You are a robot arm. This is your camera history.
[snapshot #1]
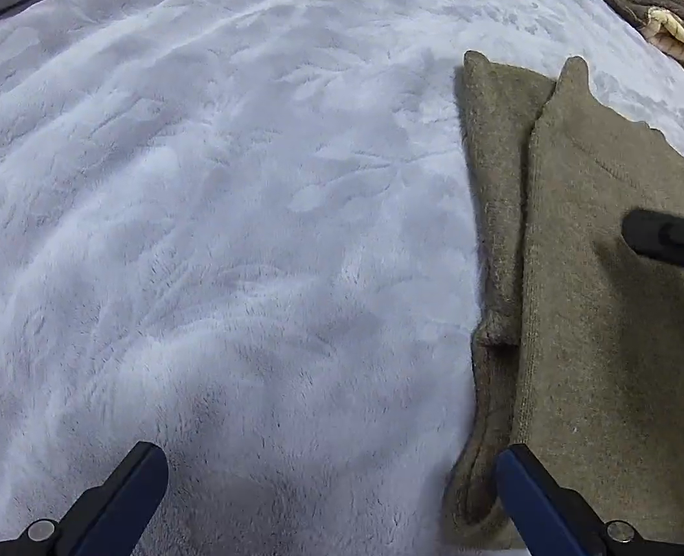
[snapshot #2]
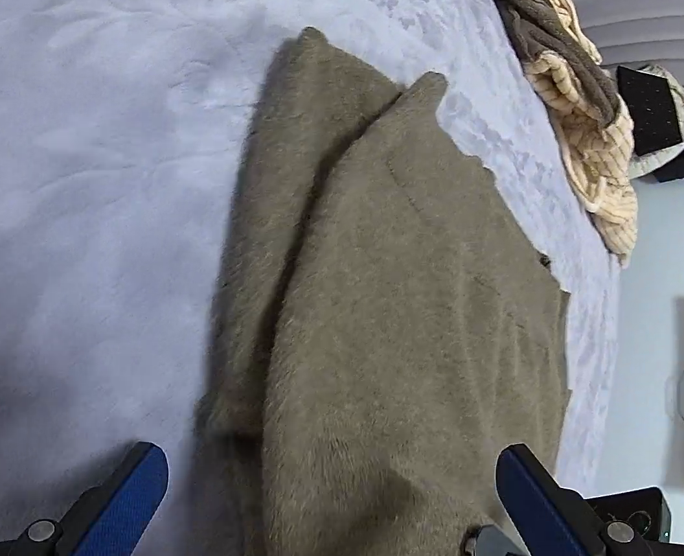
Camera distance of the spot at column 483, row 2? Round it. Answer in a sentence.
The spot at column 483, row 2 sits about 0.39 metres away.
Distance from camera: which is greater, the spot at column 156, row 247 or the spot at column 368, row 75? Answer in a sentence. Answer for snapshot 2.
The more distant is the spot at column 368, row 75.
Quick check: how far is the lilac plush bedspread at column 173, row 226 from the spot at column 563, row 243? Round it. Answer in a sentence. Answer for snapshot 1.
The distance is about 0.18 metres.
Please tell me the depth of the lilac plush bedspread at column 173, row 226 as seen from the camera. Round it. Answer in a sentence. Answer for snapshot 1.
It's 0.15 metres away.
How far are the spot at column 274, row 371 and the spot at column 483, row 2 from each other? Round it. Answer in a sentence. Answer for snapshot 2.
It's about 0.50 metres.
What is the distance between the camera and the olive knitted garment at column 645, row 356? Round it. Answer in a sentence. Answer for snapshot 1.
Its depth is about 0.16 metres.
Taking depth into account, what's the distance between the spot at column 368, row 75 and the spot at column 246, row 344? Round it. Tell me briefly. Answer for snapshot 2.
Somewhere around 0.16 metres.
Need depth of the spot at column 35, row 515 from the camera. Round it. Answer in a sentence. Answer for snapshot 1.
It's 0.10 metres away.
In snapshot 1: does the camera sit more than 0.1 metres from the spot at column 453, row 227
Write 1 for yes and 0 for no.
1
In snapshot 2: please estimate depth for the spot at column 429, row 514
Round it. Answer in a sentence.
The spot at column 429, row 514 sits about 0.14 metres away.
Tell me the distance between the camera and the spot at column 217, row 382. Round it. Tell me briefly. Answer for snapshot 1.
Looks like 0.13 metres.
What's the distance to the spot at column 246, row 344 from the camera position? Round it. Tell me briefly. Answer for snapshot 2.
Estimated at 0.14 metres.
